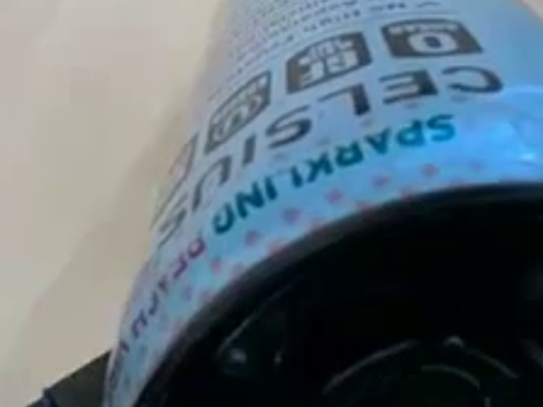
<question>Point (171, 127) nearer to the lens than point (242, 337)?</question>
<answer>No</answer>
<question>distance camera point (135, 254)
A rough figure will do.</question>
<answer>265 millimetres</answer>
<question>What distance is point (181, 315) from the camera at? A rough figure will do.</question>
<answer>66 millimetres</answer>
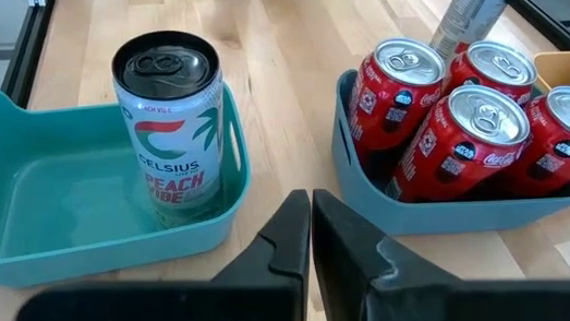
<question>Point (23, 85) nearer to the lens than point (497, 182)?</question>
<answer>No</answer>
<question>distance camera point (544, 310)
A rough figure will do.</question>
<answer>35 millimetres</answer>
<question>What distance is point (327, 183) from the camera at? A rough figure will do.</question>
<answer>343 millimetres</answer>
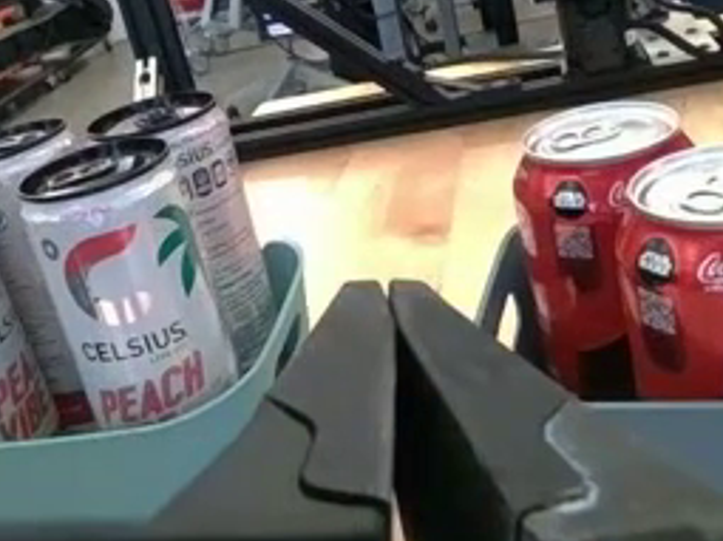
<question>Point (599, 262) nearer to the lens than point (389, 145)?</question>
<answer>Yes</answer>
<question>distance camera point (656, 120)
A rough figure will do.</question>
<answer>314 millimetres</answer>
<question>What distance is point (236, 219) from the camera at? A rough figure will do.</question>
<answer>361 millimetres</answer>
